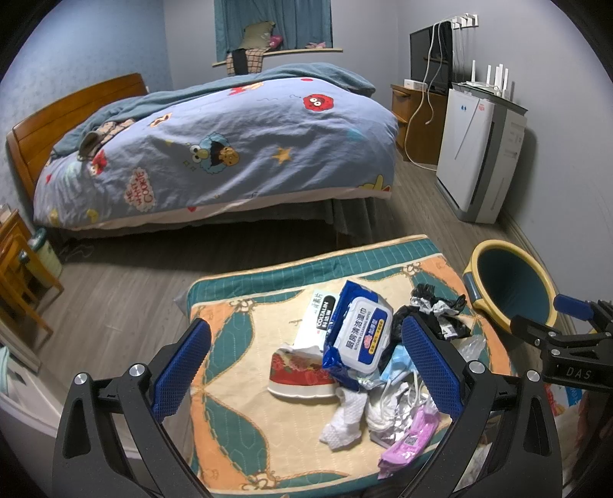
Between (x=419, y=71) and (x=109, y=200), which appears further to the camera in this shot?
(x=419, y=71)

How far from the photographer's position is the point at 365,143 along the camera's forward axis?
0.48 meters

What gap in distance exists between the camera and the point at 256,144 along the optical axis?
54.7 cm

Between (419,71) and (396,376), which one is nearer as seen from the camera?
(396,376)

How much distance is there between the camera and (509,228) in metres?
0.81

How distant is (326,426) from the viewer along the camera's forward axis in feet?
0.77

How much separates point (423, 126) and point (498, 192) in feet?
2.14

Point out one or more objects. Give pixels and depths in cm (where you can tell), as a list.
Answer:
- red paper cup (298, 373): 27.9 cm
- patterned cushion (238, 414): 26.0 cm
- pink wrapper (407, 440): 20.0 cm
- wet-wipe pack (359, 336): 27.8 cm
- bin (513, 287)
- crumpled white tissue (345, 417): 22.6 cm

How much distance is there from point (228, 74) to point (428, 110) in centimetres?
244.7

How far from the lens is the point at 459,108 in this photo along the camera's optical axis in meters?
0.74

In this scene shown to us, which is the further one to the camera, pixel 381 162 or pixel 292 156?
pixel 292 156

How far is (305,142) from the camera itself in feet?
1.69

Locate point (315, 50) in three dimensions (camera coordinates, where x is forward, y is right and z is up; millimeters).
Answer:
(2036, 97, 2407)

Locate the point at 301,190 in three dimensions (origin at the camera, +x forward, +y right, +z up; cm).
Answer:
(56.0, -1.3, 15.2)

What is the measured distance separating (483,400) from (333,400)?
0.909 ft

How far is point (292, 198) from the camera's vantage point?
22.92 inches

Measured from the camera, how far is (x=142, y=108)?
779 millimetres

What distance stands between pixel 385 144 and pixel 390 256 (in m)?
0.26
